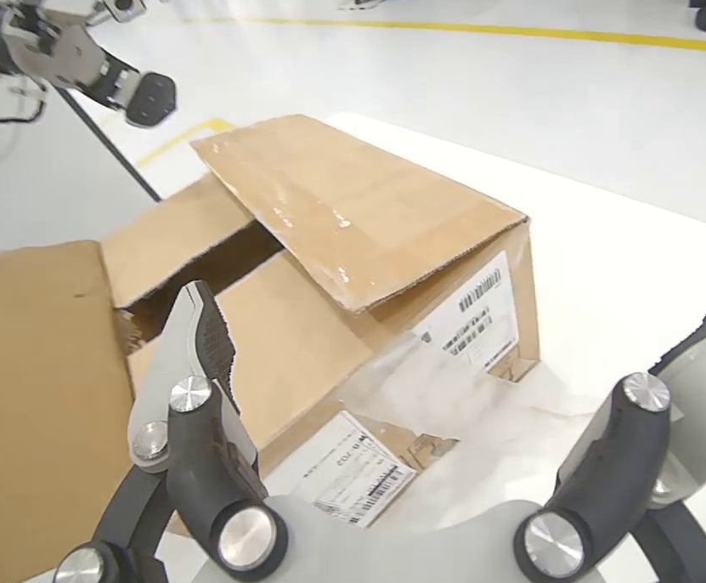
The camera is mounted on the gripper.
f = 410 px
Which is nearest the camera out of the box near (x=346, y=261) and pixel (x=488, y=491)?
box near (x=346, y=261)

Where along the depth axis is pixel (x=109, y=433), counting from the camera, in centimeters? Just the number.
24.5

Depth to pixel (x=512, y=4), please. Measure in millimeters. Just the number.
2261

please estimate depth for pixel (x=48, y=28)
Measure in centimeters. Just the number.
32.6

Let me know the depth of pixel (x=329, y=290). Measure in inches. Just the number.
8.3

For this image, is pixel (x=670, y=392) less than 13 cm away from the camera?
yes

